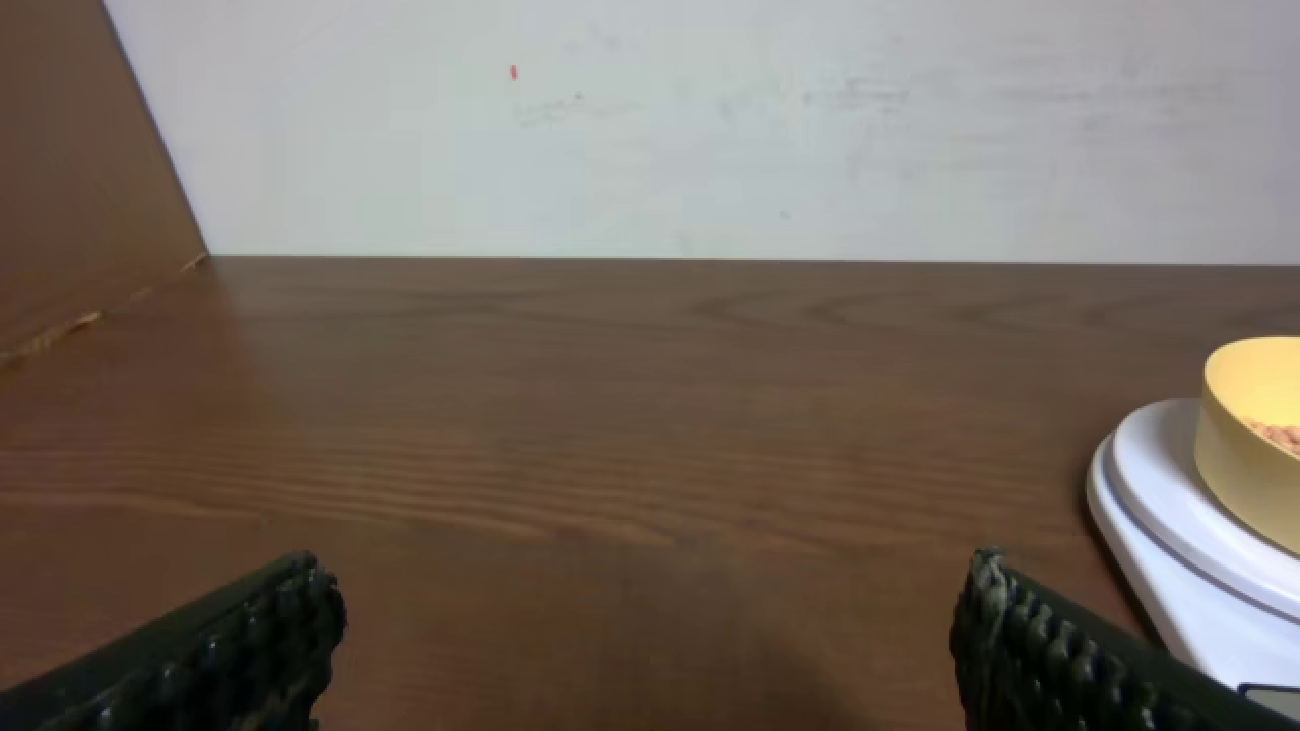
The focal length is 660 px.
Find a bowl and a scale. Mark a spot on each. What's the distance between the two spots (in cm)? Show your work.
Bowl: pixel (1248, 468), depth ≈ 24.6 cm
Scale: pixel (1211, 577), depth ≈ 25.4 cm
Offset across the image ≈ 4.4 cm
Depth offset = 25.4 - 24.6 = 0.8 cm
Total distance = sqrt(offset across the image^2 + depth offset^2) = sqrt(4.4^2 + 0.8^2) = 4.5 cm
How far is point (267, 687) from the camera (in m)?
0.08
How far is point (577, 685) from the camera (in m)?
0.25
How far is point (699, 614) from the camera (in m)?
0.28
